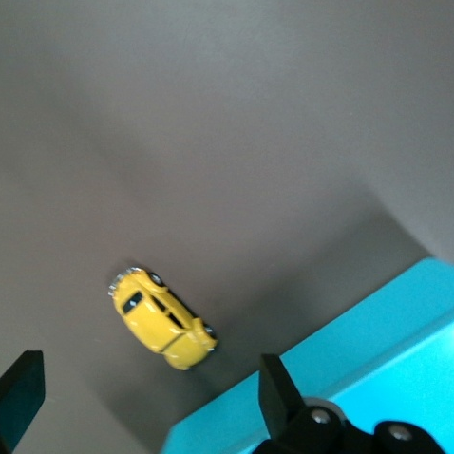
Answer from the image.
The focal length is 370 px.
Query: Left or right: where is the bin at (347, 377) relative to the jaws?
Result: Right
Query: Along the gripper's pointing direction, would the bin at (347, 377) lie beyond a 20 cm advance? Answer yes or no.
Result: No
Query: Estimate how much forward motion is left before the fingertips come level with the car at (162, 318).
Result: Approx. 15.2 cm
